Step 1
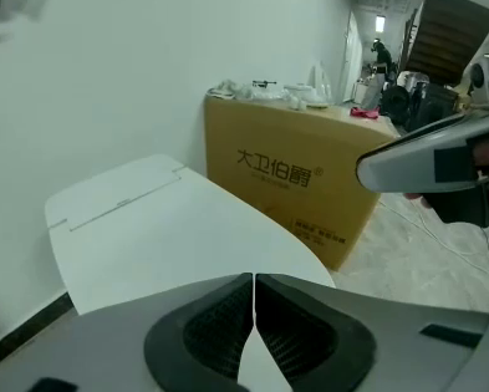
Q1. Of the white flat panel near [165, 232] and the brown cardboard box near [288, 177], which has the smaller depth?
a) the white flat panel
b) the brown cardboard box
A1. a) the white flat panel

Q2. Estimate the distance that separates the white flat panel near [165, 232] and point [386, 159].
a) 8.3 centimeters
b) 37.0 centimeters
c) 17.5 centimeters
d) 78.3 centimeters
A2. b) 37.0 centimeters

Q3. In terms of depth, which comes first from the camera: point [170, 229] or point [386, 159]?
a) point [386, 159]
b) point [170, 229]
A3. a) point [386, 159]

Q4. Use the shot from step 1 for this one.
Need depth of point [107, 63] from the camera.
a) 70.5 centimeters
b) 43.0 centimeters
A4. b) 43.0 centimeters

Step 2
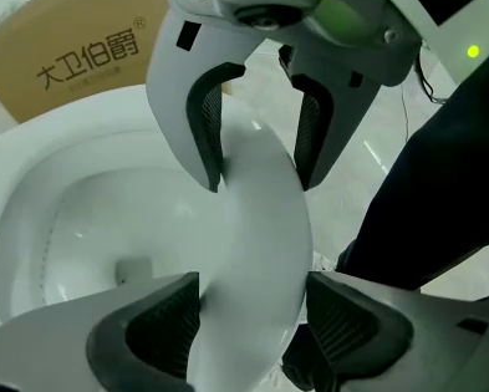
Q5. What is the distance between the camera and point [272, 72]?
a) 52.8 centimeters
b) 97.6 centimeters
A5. b) 97.6 centimeters

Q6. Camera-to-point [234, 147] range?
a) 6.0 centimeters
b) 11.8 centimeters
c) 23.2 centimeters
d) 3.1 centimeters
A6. b) 11.8 centimeters

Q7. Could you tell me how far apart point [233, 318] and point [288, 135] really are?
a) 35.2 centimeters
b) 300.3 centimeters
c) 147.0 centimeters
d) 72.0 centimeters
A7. d) 72.0 centimeters

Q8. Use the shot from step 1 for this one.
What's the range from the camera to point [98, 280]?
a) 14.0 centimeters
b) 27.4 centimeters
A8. b) 27.4 centimeters

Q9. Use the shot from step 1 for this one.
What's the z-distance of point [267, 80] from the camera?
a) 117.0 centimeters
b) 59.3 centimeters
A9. a) 117.0 centimeters

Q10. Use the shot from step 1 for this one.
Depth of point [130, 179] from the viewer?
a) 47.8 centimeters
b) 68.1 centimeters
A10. a) 47.8 centimeters

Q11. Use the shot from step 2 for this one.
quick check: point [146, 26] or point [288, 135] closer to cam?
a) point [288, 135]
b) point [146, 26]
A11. b) point [146, 26]

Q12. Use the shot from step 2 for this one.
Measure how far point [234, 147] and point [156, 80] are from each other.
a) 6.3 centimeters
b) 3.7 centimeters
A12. a) 6.3 centimeters

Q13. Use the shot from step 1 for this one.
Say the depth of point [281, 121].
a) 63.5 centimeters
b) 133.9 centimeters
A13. a) 63.5 centimeters

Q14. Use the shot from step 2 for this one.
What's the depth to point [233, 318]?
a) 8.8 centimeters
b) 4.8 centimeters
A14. a) 8.8 centimeters

